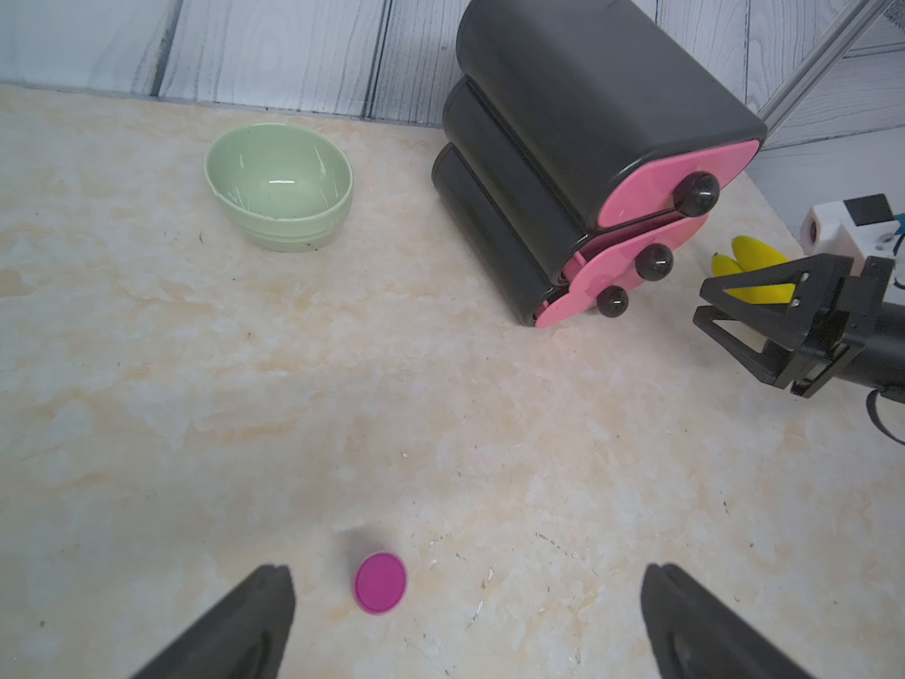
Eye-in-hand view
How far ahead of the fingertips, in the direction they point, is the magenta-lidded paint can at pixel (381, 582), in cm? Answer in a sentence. The forward distance from the fingertips along the gripper's pointing direction to the magenta-lidded paint can at pixel (381, 582) is 8.3 centimeters.
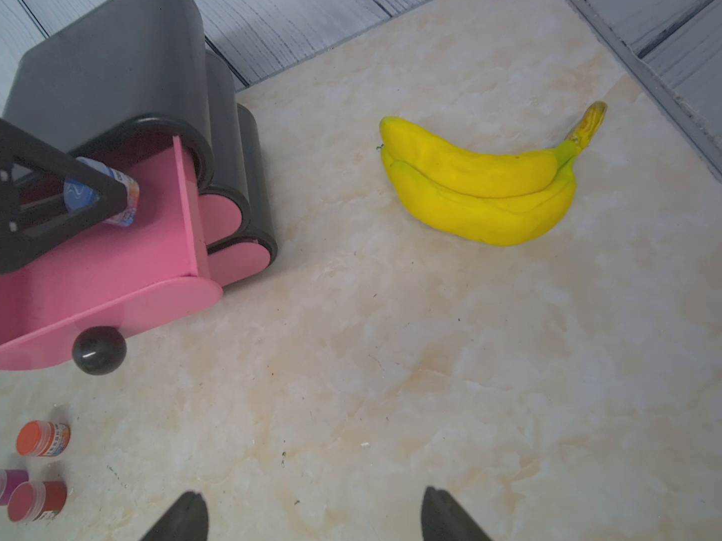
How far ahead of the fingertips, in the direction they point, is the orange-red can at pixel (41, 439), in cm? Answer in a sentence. The forward distance from the fingertips along the gripper's pointing direction to the orange-red can at pixel (41, 439) is 17.9 centimeters.
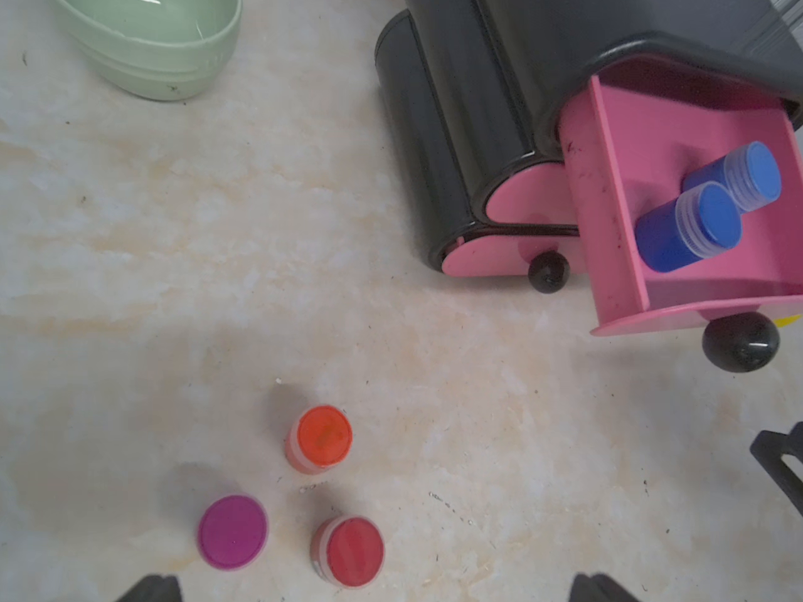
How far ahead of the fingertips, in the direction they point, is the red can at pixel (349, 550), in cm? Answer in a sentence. The forward distance from the fingertips along the gripper's pointing direction to the red can at pixel (349, 550) is 8.1 centimeters.
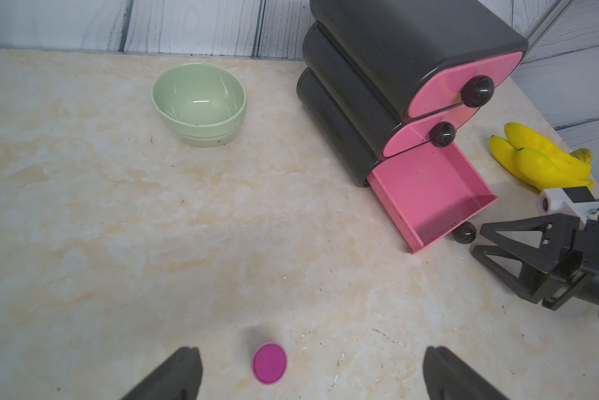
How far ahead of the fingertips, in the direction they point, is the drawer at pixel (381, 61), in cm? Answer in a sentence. The forward distance from the fingertips along the gripper's pointing direction to the drawer at pixel (381, 61) is 22.3 centimeters.
